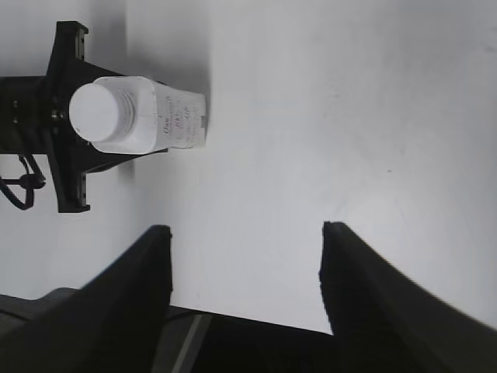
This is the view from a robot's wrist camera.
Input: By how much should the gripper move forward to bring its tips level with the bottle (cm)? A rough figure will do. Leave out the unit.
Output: 18
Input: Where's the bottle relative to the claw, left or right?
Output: left
